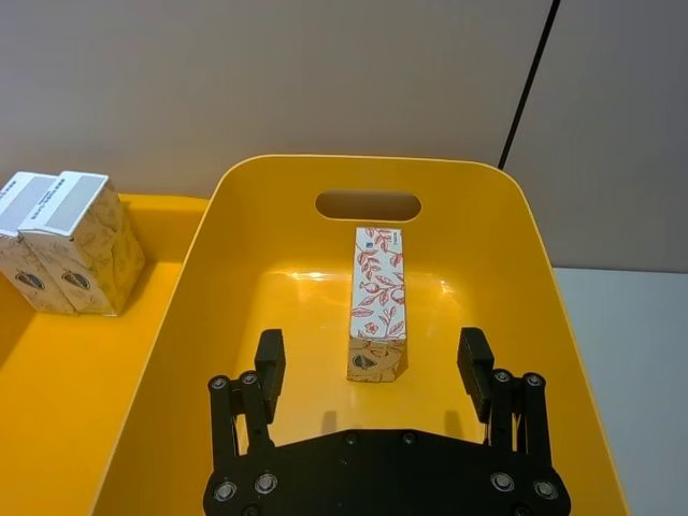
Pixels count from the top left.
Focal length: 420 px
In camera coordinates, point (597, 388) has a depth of 31.9 centimetres.
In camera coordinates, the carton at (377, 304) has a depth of 28.0 centimetres.
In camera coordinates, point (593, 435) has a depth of 17.9 centimetres.
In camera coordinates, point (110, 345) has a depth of 33.0 centimetres.
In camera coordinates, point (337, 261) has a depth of 37.2 centimetres.
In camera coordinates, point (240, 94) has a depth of 27.7 centimetres.
